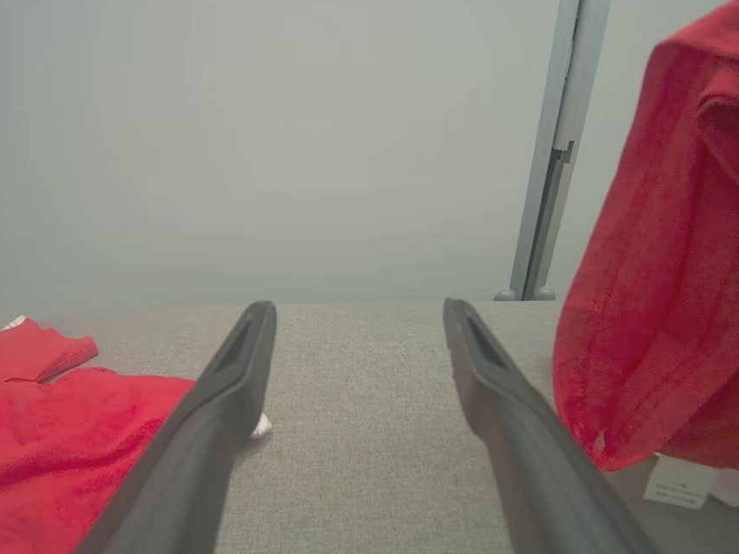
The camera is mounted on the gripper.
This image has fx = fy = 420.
- the point at column 131, row 39 vs the point at column 205, row 398 closest: point at column 205, row 398
- farther of the point at column 522, row 331 and the point at column 460, row 103: point at column 460, row 103
- camera-to-point at column 464, row 148 distance (inches): 25.6
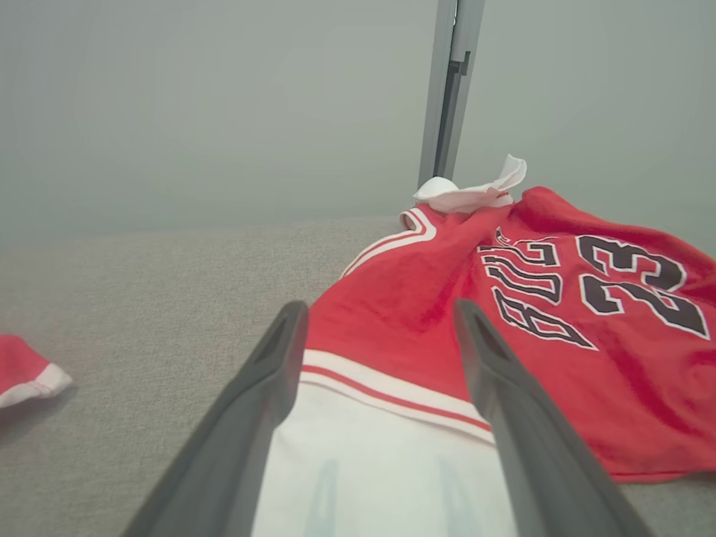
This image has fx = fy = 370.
- the point at column 388, row 414 vs the point at column 51, row 332 closest: point at column 388, row 414
- farther of the point at column 453, row 224 and the point at column 628, row 184: point at column 628, row 184
- camera-to-point at column 228, row 92 distance (inches): 20.8
